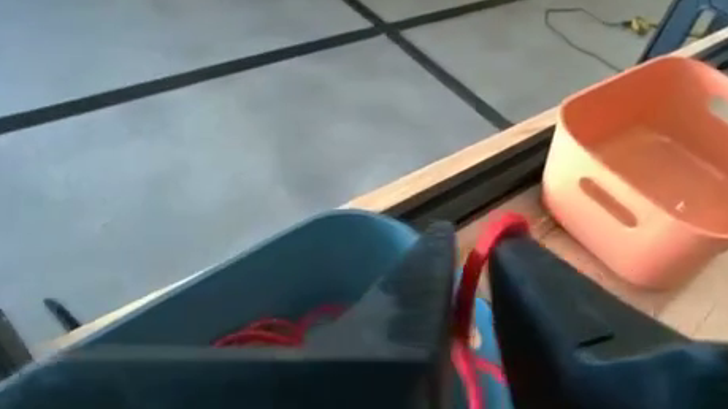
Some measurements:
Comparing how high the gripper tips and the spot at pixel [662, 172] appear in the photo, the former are lower.
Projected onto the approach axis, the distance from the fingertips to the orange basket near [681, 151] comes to 23.4 cm.
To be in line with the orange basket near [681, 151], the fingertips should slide 16.2 cm to the right.
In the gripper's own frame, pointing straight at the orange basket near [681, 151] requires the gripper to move down.
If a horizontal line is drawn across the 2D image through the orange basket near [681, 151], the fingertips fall below it.
